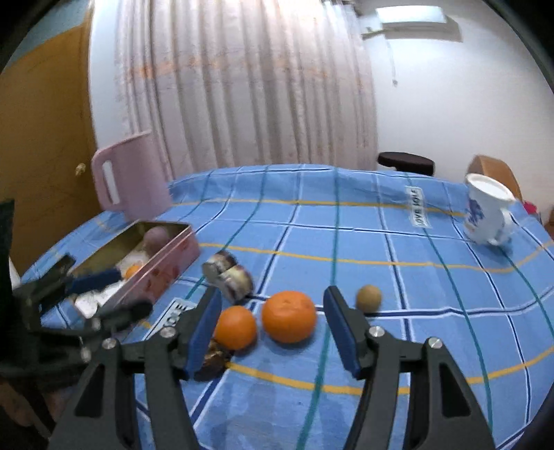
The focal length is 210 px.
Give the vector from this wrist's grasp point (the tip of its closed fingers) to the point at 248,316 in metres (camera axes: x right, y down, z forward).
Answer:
(-0.020, 0.029, 0.037)

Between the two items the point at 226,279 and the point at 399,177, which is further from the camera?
the point at 399,177

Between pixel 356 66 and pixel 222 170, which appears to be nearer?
pixel 222 170

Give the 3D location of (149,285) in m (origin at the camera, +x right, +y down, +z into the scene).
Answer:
(-0.142, 0.056, 0.215)

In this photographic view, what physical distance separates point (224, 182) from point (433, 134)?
2412 mm

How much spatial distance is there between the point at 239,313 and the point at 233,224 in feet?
0.75

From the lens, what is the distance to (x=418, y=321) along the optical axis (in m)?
0.15

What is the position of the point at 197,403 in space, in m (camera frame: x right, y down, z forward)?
(-0.056, 0.128, 0.118)

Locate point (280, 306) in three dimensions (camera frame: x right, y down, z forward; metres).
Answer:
(0.008, 0.056, 0.166)

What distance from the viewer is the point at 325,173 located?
1.323ft

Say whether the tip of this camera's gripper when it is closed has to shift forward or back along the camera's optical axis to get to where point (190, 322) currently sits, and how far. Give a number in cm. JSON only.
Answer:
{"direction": "back", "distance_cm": 4.7}

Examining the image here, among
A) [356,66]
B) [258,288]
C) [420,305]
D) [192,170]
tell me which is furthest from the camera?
[356,66]

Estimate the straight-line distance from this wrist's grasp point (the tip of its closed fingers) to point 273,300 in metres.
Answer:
0.05

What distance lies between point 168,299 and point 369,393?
0.24m

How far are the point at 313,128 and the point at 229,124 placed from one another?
2.387 feet

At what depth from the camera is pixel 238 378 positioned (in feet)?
0.46

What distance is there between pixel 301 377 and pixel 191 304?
140 millimetres

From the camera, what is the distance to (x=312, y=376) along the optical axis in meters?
0.14

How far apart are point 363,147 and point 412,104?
0.86 meters

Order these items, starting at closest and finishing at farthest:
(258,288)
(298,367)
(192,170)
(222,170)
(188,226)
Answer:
(298,367) < (258,288) < (188,226) < (222,170) < (192,170)

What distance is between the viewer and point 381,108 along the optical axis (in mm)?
1919

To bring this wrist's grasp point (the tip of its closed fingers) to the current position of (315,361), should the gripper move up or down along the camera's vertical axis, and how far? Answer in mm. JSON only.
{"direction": "down", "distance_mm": 63}

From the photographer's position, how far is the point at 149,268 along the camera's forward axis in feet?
0.71

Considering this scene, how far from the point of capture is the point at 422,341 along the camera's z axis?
13.3 centimetres

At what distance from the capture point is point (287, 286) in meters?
0.23

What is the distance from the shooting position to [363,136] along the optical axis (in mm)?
2005

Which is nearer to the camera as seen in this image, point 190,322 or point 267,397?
point 190,322
